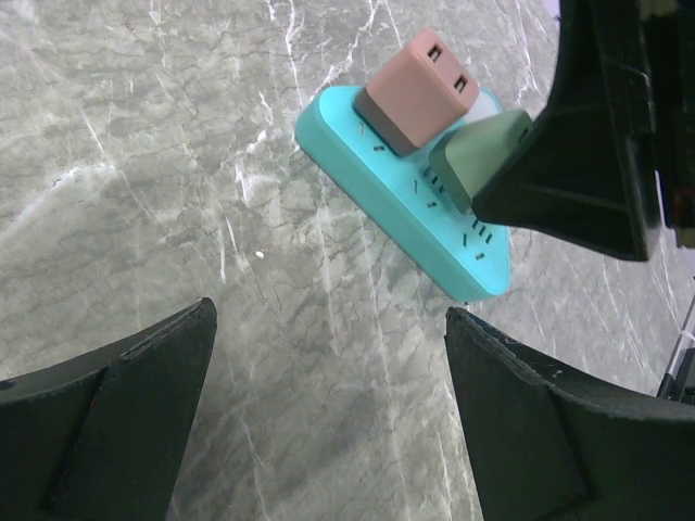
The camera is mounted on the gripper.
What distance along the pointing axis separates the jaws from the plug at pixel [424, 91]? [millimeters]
About 98 millimeters.
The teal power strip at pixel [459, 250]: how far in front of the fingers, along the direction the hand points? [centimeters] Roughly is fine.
About 7 centimeters.
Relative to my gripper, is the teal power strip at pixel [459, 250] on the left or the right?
Right.
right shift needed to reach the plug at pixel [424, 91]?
Yep.
